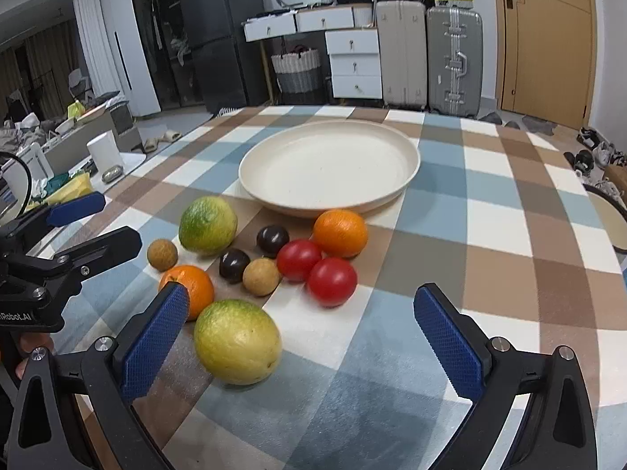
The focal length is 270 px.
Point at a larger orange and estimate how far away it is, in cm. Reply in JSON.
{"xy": [339, 231], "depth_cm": 18.5}
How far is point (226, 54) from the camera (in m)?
2.17
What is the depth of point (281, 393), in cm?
12.8
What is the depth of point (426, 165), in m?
0.29
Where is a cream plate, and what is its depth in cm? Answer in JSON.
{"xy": [312, 169], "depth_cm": 31.5}
